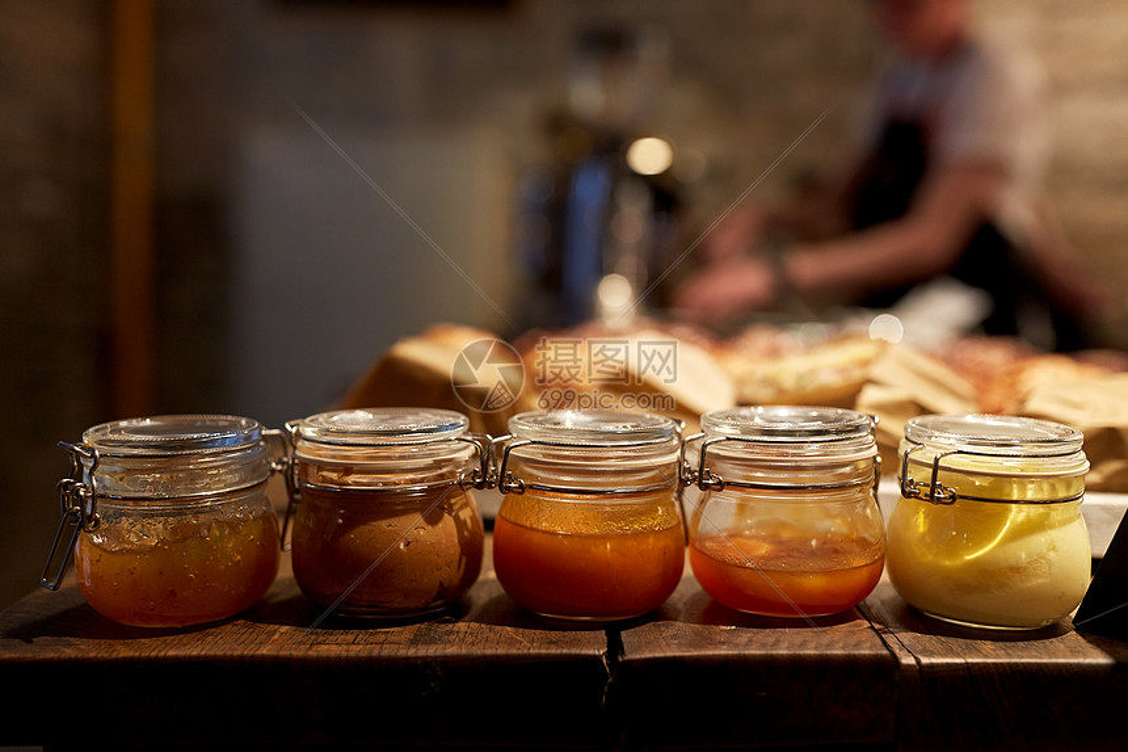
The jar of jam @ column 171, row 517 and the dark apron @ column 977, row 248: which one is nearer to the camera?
The jar of jam.
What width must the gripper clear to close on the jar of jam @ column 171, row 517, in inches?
3.8 inches.
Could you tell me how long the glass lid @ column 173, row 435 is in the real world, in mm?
83 millimeters.
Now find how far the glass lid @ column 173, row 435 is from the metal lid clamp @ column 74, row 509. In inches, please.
2.1 inches.
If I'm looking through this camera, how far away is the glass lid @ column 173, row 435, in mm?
529 millimeters.
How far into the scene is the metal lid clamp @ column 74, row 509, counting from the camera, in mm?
516 millimeters.
